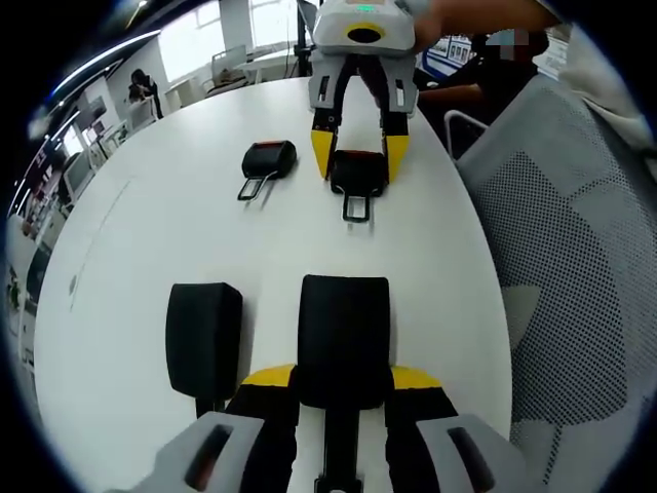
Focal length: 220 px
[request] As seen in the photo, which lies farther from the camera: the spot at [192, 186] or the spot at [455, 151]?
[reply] The spot at [455, 151].
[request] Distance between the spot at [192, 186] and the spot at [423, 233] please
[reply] About 26.8 cm.
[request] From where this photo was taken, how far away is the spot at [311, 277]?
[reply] About 11.7 cm.
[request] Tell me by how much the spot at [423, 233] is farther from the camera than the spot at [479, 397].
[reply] About 6.7 cm.
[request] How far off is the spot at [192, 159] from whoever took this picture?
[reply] About 24.8 cm.
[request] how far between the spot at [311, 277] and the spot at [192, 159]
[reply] About 29.6 cm.
